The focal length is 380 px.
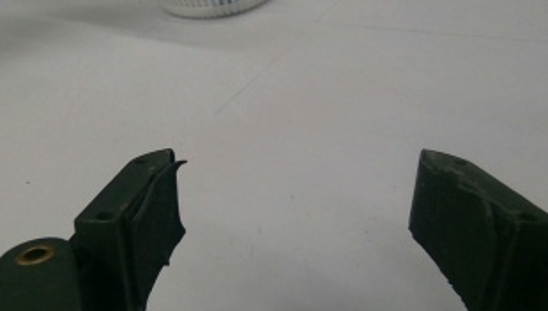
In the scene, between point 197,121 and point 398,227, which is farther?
point 197,121

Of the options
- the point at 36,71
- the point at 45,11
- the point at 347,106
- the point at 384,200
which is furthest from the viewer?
the point at 45,11

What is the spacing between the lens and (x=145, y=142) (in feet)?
0.740

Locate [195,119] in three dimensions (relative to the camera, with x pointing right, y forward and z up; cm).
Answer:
(-4.9, 23.6, 2.2)

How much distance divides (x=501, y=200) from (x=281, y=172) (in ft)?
0.400

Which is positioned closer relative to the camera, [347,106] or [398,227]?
[398,227]

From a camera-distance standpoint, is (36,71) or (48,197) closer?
(48,197)

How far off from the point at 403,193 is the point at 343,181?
0.090ft

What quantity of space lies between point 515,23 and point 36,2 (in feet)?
1.701

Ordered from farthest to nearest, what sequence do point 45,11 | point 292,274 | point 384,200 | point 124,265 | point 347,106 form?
point 45,11
point 347,106
point 384,200
point 292,274
point 124,265

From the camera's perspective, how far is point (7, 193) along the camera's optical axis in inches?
8.15

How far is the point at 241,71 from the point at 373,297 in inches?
7.23

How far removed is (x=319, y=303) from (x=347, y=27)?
228 millimetres

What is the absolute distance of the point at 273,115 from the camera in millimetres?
229

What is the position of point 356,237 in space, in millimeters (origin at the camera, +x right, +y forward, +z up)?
(34, 158, -34)

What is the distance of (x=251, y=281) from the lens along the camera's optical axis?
0.149m

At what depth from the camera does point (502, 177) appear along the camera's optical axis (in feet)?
0.565

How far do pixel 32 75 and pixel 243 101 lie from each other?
0.200 metres

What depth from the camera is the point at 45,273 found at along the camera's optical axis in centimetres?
6.1

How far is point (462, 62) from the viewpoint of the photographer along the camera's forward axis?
24.4 cm

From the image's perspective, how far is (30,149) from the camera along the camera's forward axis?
23.6 cm

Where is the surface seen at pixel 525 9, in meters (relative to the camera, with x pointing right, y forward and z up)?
(0.182, 0.284, 0.105)

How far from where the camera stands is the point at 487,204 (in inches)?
3.08
